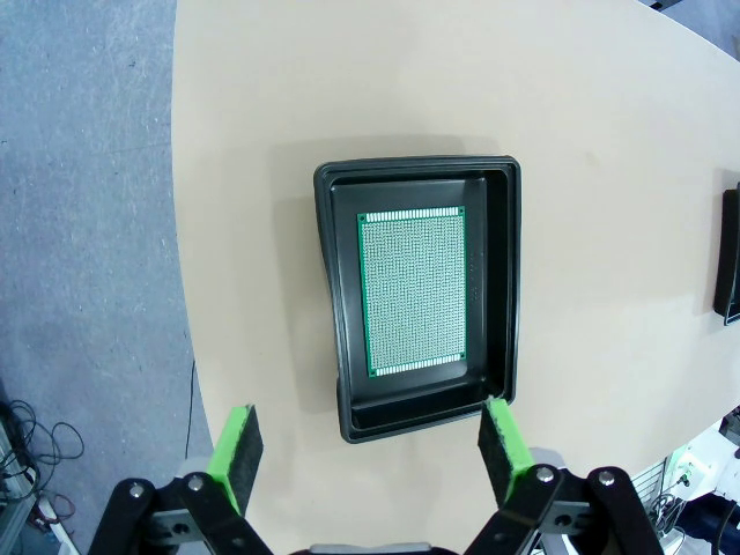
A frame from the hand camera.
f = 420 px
**Could you tell me how long the flat BCB is in the real world?
[1] 26cm
[2] 57cm
[3] 12cm**
3

**Tell me how far into the scene the flat BCB sits, measured from the camera.
[1] 30cm
[2] 57cm**
1

